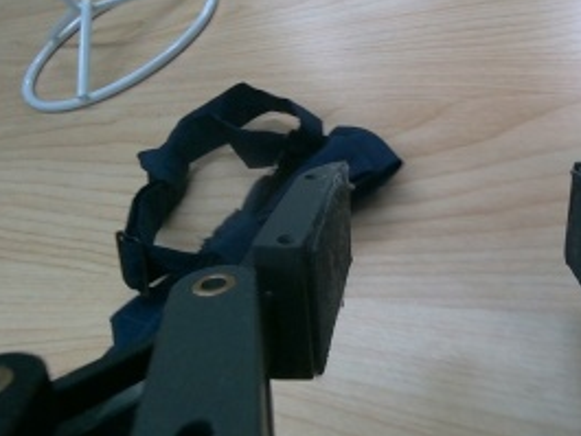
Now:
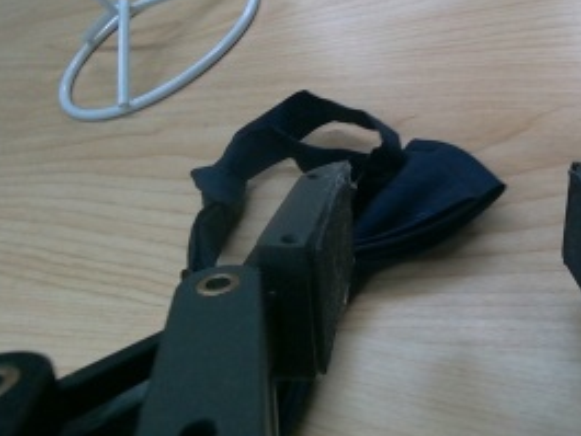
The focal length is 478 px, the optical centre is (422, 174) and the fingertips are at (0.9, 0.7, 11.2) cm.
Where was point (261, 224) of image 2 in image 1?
[201, 201]
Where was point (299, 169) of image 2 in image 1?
[236, 154]
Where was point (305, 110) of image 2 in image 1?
[245, 101]
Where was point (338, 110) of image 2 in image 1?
[270, 100]
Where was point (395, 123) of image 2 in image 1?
[326, 112]
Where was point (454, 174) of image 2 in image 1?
[363, 153]
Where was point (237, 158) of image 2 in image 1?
[181, 143]
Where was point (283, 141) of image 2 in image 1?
[223, 128]
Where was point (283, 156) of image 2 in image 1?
[223, 141]
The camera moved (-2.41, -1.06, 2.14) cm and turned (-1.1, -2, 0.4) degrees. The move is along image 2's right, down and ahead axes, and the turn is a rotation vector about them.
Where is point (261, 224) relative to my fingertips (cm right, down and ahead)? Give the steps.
In image 1: (201, 201)
Lens distortion: small
Corrected for the turn = (201, 201) rotated by (1.1, 2, -0.4) degrees = (221, 193)
Disparity in x = 221 - 261 = -40 px
Pixels from centre = 221 - 422 = -201 px
Depth = (focal length · move right - pixels from centre · move ahead) / disparity = (478 · (-2.41) - (-201) · 2.14) / (-40) = (-1151.98 - (-430.14)) / (-40) = -721.84 / (-40) = 18.0 cm
Right of the camera = (x - centre x) · depth / focal length = (261 - 422) · 18.0 / 478 = -6.1 cm
Down from the camera = (y - centre y) · depth / focal length = (224 - 174) · 18.0 / 478 = 1.9 cm
From the fingertips = (right, down, depth) - fingertips = (-6.1, 1.9, 18.0) - (0.9, 0.7, 11.2) = (-7.0, 1.2, 6.8) cm
Between the fingers? no
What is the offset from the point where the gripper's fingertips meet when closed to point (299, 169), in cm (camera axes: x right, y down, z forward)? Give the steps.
In image 1: (236, 154)
Lens distortion: small
Corrected for the turn = (236, 154) rotated by (1.1, 2, -0.4) degrees = (255, 146)
Disparity in x = 255 - 299 = -44 px
Pixels from centre = 255 - 422 = -167 px
Depth = (focal length · move right - pixels from centre · move ahead) / disparity = (478 · (-2.41) - (-167) · 2.14) / (-44) = (-1151.98 - (-357.38)) / (-44) = -794.6 / (-44) = 18.1 cm
Right of the camera = (x - centre x) · depth / focal length = (299 - 422) · 18.1 / 478 = -4.7 cm
Down from the camera = (y - centre y) · depth / focal length = (169 - 174) · 18.1 / 478 = -0.2 cm
From the fingertips = (right, down, depth) - fingertips = (-4.7, -0.2, 18.1) - (0.9, 0.7, 11.2) = (-5.6, -0.9, 6.9) cm
Between the fingers? no
